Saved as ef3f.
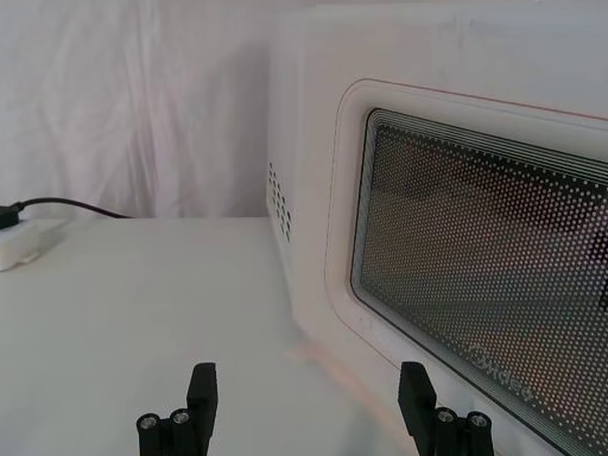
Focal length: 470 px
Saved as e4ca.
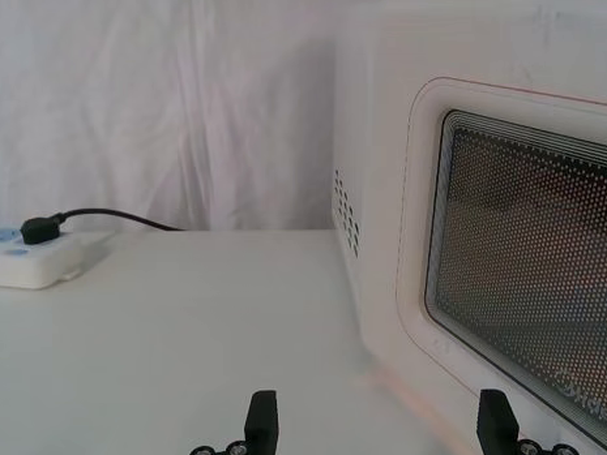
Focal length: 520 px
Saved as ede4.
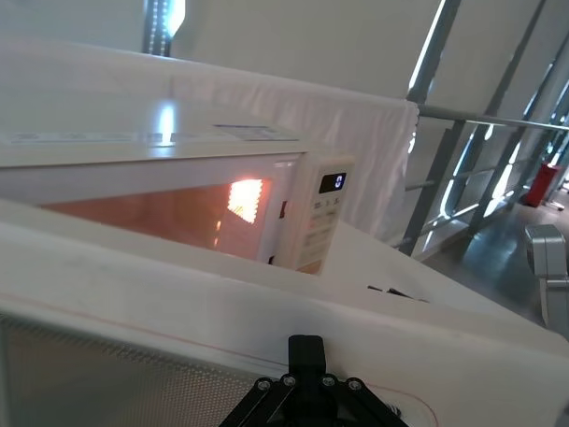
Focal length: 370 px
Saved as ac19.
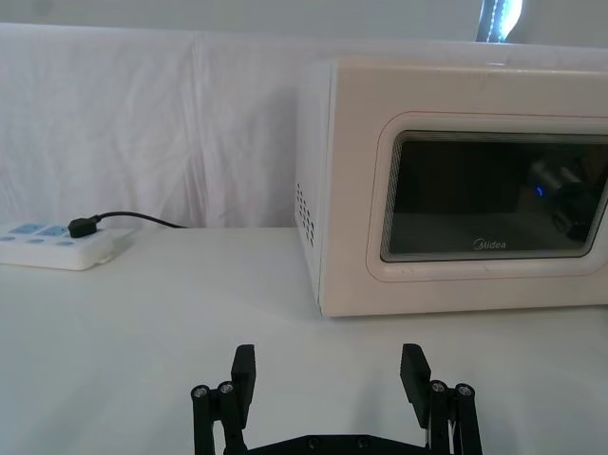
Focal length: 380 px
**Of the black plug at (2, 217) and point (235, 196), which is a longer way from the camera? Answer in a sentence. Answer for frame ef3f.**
Between the black plug at (2, 217) and point (235, 196), the one lying at greater depth is point (235, 196).

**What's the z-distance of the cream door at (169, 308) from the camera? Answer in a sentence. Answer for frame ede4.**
The depth of the cream door at (169, 308) is 6.7 in.

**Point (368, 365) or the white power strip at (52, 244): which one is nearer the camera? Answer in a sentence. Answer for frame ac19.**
Depth-wise, of point (368, 365) and the white power strip at (52, 244), the nearer is point (368, 365).

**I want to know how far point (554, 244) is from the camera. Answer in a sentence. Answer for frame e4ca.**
The picture puts point (554, 244) at a depth of 8.4 in.

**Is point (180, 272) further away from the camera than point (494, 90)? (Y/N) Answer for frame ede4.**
N

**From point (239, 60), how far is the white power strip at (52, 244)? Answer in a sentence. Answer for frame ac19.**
Taking depth into account, point (239, 60) and the white power strip at (52, 244) are 15.1 in apart.

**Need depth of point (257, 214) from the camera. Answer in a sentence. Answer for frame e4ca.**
The picture puts point (257, 214) at a depth of 27.8 in.

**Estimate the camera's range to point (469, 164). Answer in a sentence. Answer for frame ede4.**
Point (469, 164) has a depth from the camera of 104.3 in.

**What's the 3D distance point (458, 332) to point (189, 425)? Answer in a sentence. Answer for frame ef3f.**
A straight line from point (458, 332) to point (189, 425) would be 6.0 in long.

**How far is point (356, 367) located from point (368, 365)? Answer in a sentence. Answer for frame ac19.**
The direct distance between point (356, 367) and point (368, 365) works out to 0.5 in.

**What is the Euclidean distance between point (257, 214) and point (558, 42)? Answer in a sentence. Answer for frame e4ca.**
The distance from point (257, 214) to point (558, 42) is 21.3 in.

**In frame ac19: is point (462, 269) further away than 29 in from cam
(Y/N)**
N

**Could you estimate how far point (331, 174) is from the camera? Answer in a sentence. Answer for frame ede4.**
In camera coordinates, point (331, 174) has a depth of 17.6 in.

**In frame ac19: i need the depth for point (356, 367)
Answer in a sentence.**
From the lens, point (356, 367) is about 13.0 in away.

